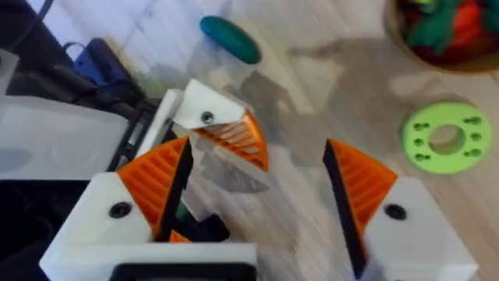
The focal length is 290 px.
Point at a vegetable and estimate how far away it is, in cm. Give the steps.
Location: (230, 39)
Edge pixels: (203, 18), (261, 59)
Size in the image = sqrt((261 - 203)**2 + (59 - 18)**2) = 71 px
Actual size ~ 9.1 cm
Distance = focal length * actual size / size in the image = 290 * 9.1 / 71 = 37.2 cm
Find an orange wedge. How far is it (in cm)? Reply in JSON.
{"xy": [237, 140], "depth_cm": 25.4}
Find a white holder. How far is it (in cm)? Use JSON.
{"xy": [198, 113], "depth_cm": 23.7}
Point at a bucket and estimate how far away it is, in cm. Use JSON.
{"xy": [444, 31], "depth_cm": 24.6}
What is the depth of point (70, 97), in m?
0.240
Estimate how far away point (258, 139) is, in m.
0.242
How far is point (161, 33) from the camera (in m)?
0.413
